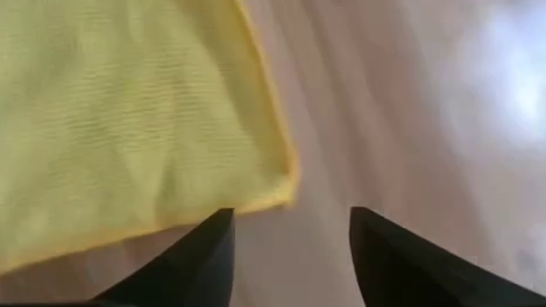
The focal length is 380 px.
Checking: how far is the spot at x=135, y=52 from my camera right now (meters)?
0.140 m
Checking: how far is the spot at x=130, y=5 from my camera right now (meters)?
0.140 m
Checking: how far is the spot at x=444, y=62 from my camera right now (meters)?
0.183 m
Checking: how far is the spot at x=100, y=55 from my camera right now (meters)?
0.136 m
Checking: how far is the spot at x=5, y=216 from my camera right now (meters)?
0.124 m
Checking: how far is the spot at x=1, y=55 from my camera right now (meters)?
0.126 m
